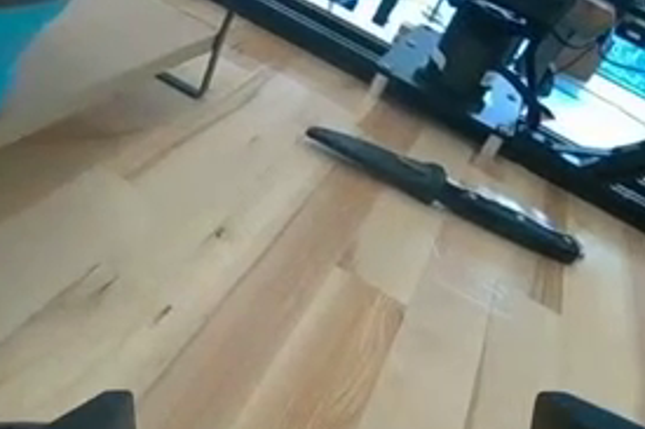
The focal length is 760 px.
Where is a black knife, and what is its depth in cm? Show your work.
Position in the image: (411, 176)
Edge pixels: (312, 126), (581, 254)
Size in the image = sqrt((581 - 312)^2 + (254 - 126)^2) = 298 px
True size: about 20.2 cm
Depth = focal length * true size / size in the image = 760 * 20.2 / 298 = 51.5 cm
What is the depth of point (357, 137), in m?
0.55
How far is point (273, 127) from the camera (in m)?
0.51
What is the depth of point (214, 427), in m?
0.28
